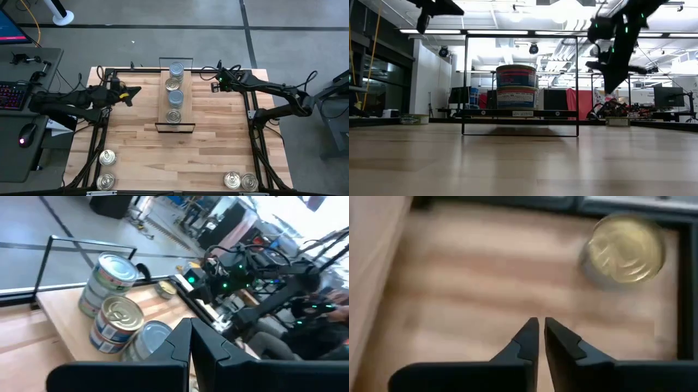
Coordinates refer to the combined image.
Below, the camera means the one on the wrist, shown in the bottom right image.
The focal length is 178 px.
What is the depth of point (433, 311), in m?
0.23
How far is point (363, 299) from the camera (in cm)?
18.3
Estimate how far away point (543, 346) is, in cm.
21.5
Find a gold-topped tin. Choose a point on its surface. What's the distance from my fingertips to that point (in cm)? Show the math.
Where the fingertips would meet: at (543, 324), depth ~ 10.9 cm
Gold-topped tin: at (624, 250), depth ~ 20.2 cm
Forward = object depth - fingertip depth = 20.2 - 10.9 = 9.3 cm
Right of the fingertips ~ 10.2 cm
Down from the fingertips ~ -6.9 cm
Straight-line distance = sqrt(forward**2 + right**2 + down**2) = sqrt(9.3**2 + 10.2**2 + (-6.9)**2) = 15.4 cm
